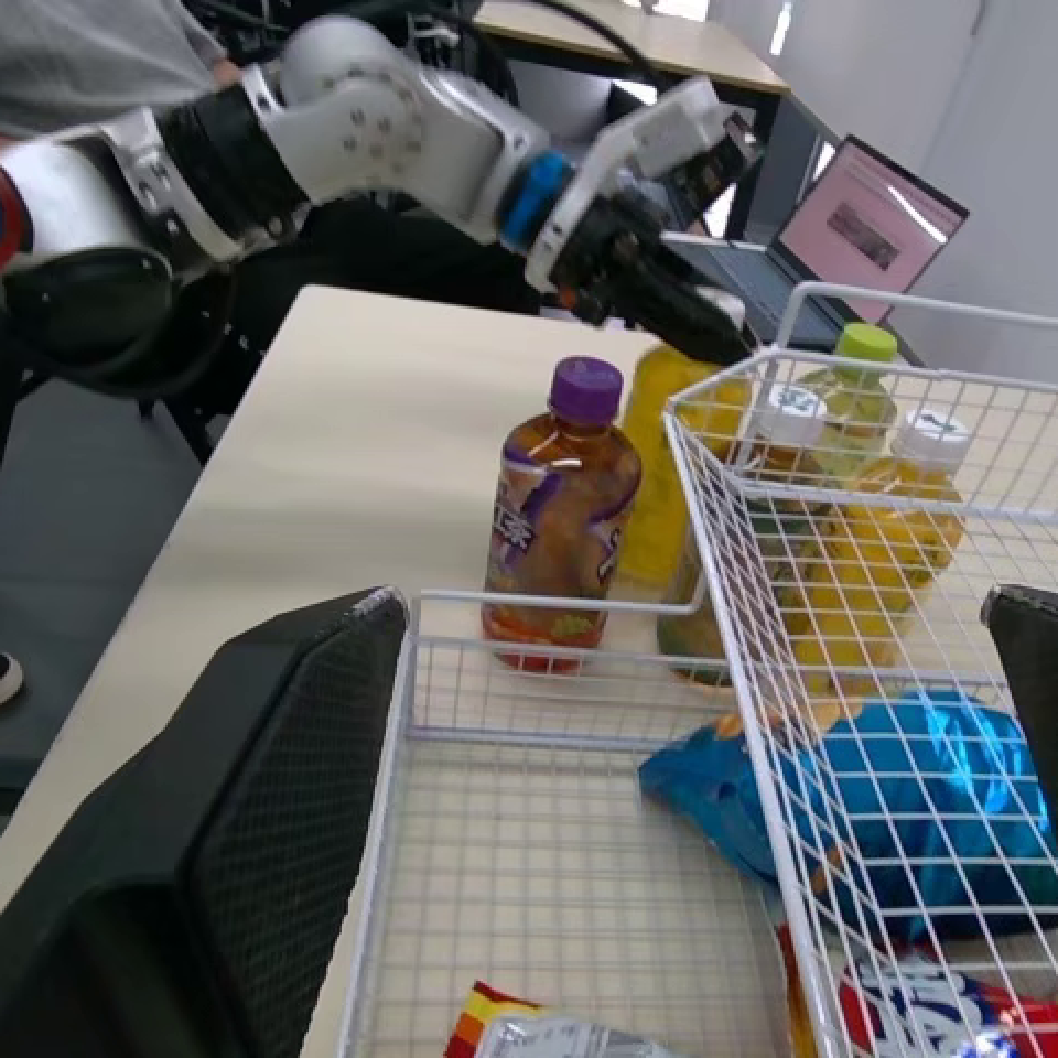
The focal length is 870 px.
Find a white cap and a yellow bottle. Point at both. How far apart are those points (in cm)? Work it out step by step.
White cap: at (933, 439), depth ≈ 36.3 cm
Yellow bottle: at (664, 373), depth ≈ 40.8 cm
Difference across the image ≈ 11.7 cm
Depth difference = 40.8 - 36.3 = 4.5 cm
Straight-line distance = √(difference across the image² + depth difference²) = √(11.7² + 4.5²) = 12.5 cm
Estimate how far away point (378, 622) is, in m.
0.09
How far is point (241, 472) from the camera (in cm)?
49.8
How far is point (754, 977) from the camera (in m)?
0.31
